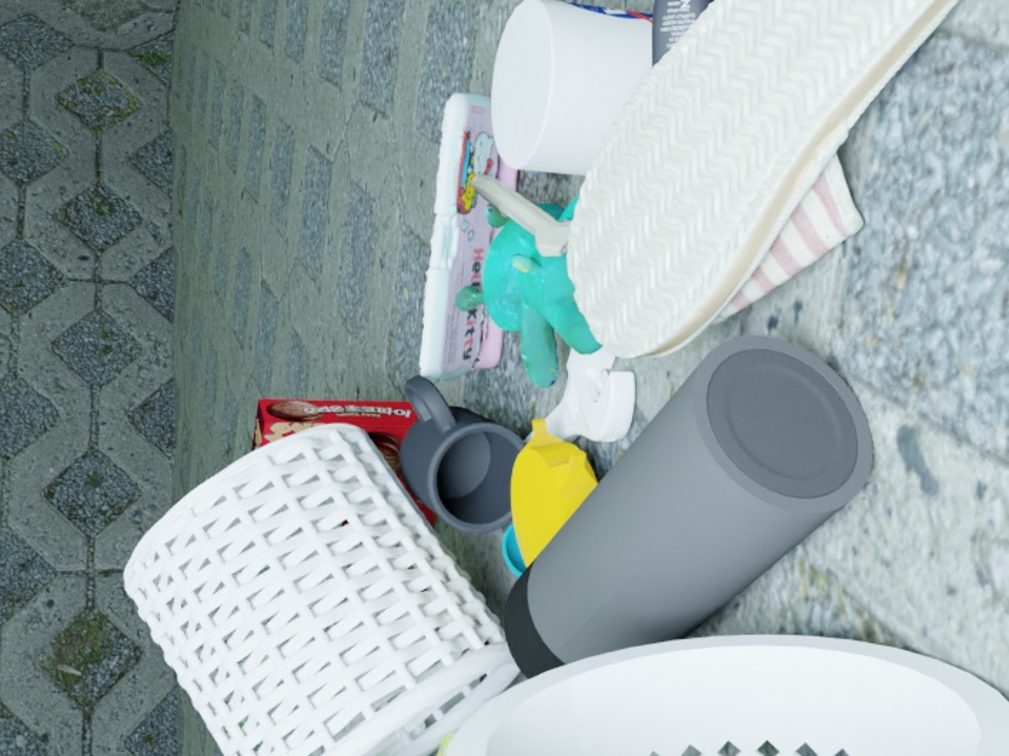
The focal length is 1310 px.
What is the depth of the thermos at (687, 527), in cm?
62.4
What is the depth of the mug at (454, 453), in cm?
86.3
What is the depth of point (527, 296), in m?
0.762
